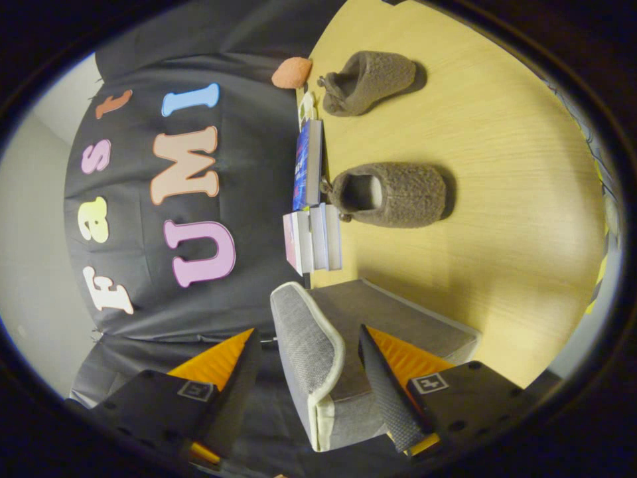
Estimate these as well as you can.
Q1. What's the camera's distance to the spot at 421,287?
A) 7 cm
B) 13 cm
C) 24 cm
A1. C) 24 cm

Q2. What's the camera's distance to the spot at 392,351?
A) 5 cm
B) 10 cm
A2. B) 10 cm

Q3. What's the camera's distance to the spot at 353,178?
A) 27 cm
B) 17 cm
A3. A) 27 cm

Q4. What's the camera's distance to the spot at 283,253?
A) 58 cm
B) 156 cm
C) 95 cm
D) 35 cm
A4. C) 95 cm

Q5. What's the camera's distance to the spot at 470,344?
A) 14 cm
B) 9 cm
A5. A) 14 cm

